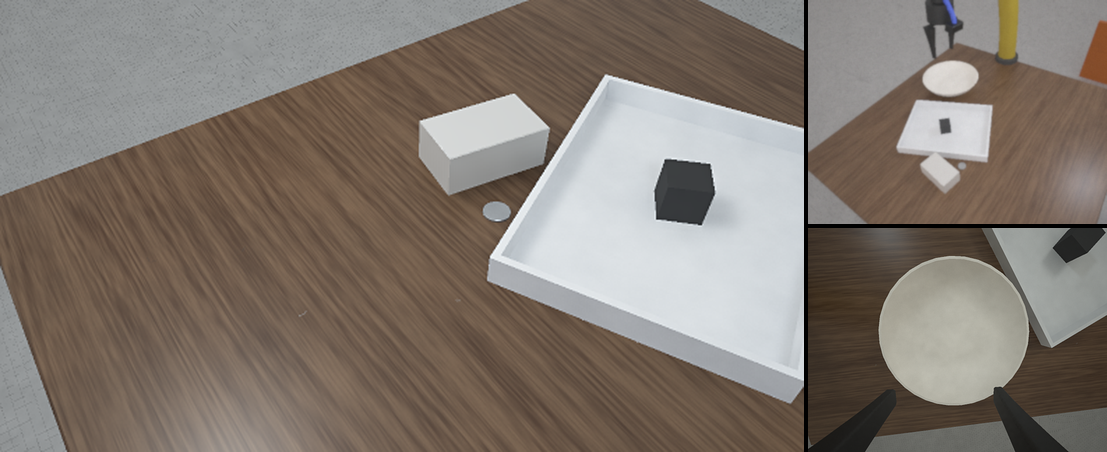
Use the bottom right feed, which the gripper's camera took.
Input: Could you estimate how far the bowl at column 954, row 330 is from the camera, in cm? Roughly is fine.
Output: 21 centimeters
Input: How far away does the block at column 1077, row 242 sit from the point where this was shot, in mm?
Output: 168 millimeters
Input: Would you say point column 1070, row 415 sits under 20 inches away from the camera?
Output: No
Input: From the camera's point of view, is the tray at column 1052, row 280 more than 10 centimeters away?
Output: Yes
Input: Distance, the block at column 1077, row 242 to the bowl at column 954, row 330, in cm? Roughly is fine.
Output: 19 centimeters
